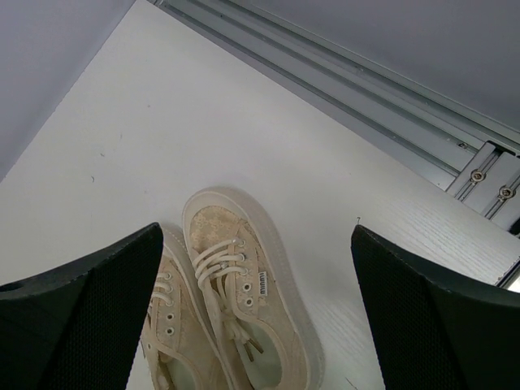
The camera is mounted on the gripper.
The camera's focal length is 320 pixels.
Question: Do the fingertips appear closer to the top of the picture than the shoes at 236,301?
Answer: Yes.

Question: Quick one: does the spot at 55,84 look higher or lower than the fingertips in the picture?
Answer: Higher.

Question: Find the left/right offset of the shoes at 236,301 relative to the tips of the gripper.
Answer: 0.021 meters left.

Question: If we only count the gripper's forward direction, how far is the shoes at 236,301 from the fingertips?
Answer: 0.032 meters.

